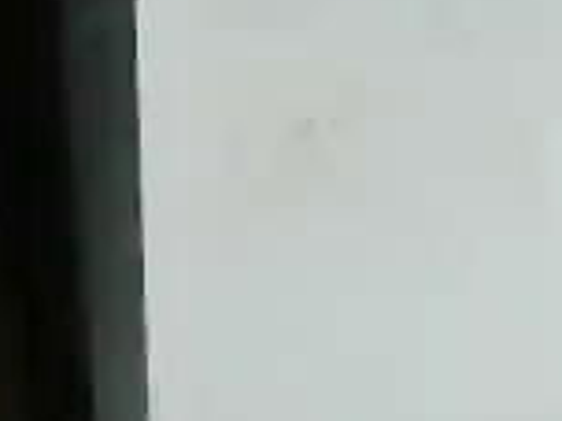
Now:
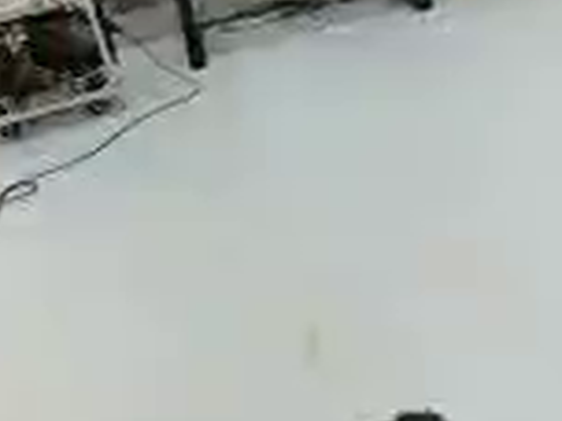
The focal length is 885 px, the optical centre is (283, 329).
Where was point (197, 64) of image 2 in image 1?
out of view
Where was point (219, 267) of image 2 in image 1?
[243, 32]
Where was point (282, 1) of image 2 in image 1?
out of view
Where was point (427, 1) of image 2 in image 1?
out of view
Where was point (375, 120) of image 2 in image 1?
out of view
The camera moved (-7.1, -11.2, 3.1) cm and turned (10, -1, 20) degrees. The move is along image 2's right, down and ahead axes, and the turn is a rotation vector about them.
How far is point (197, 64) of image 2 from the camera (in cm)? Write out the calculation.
Match in image 1: out of view, so can't triangulate
Depth ≈ 329.5 cm
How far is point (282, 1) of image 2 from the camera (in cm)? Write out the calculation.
Match in image 1: out of view, so can't triangulate
Depth ≈ 370.5 cm
